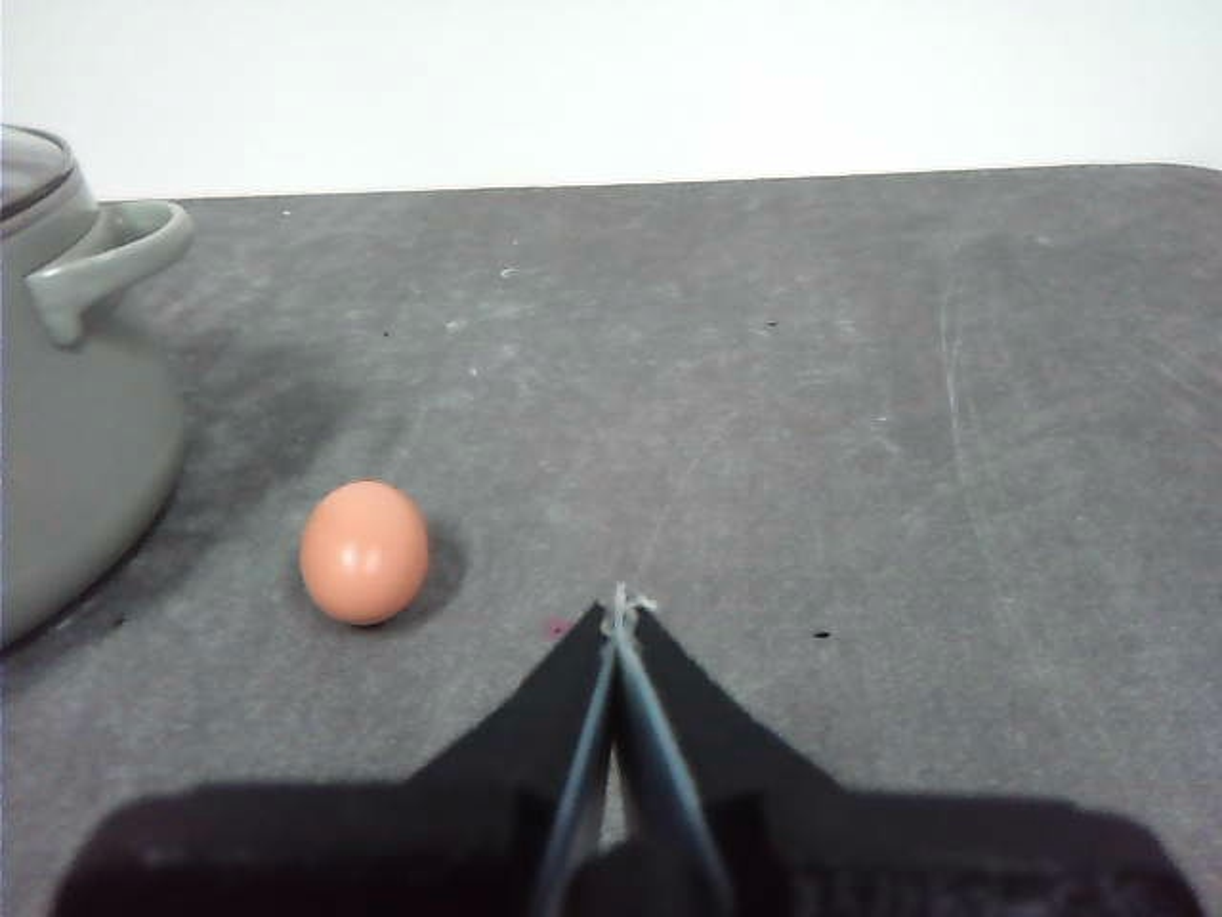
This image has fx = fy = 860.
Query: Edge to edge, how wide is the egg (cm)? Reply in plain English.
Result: roughly 4.2 cm
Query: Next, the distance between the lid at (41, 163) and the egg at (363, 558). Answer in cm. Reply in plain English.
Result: That's roughly 20.1 cm.
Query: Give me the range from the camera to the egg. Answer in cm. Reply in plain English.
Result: It's about 28.1 cm away.
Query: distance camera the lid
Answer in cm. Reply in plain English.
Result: Looks like 32.3 cm.
